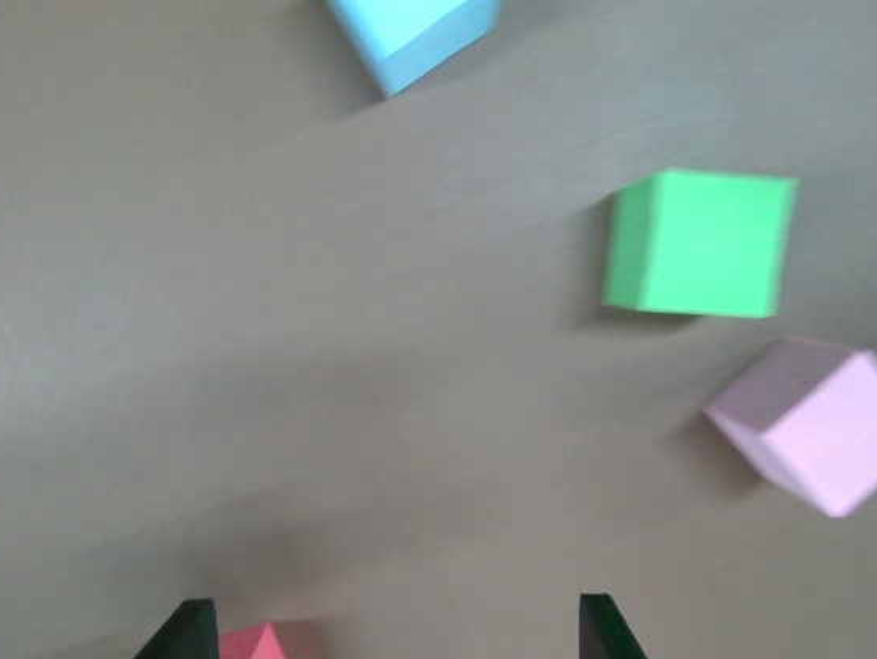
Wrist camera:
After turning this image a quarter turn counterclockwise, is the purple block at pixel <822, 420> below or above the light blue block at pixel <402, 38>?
above
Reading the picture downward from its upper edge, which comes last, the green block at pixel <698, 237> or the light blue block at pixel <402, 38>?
the green block
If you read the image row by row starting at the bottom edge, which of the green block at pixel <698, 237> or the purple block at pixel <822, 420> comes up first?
the purple block
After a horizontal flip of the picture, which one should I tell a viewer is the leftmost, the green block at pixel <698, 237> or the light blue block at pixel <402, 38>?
the green block
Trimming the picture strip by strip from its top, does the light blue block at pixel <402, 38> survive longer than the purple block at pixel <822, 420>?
no
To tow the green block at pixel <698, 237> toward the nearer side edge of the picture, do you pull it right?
yes
